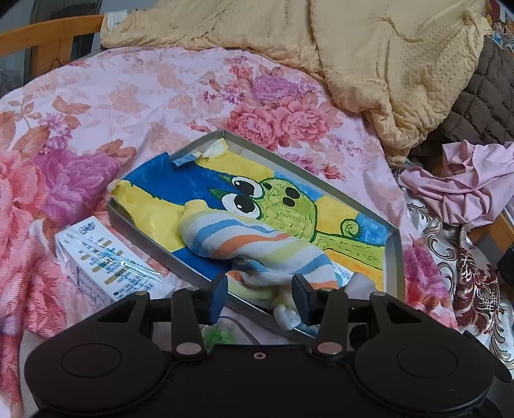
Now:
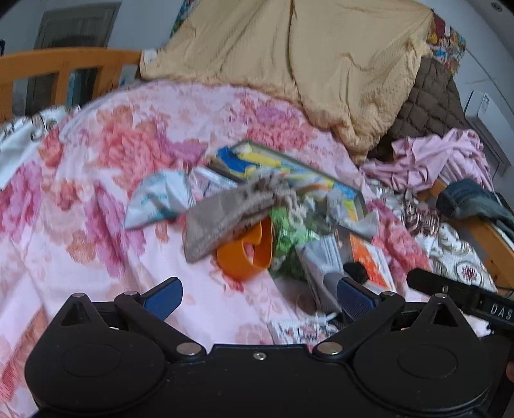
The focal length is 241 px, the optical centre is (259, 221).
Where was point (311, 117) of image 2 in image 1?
[336, 96]
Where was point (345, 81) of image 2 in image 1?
[385, 52]
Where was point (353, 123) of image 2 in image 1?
[394, 110]
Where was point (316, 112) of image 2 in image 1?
[343, 89]
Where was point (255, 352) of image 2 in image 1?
on the gripper
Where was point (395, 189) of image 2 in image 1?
[446, 221]
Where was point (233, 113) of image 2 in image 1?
[214, 86]
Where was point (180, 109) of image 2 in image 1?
[119, 89]
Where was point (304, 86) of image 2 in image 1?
[328, 52]
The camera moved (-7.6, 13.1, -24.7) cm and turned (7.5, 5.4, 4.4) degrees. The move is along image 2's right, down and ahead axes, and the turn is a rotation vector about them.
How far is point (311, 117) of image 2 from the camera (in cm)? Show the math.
Same point in image 1: (336, 96)
Lens distortion: too large to triangulate
Estimated depth ≈ 85.8 cm
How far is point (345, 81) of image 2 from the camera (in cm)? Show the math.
Same point in image 1: (385, 52)
Lens distortion: too large to triangulate
Estimated depth ≈ 97.3 cm
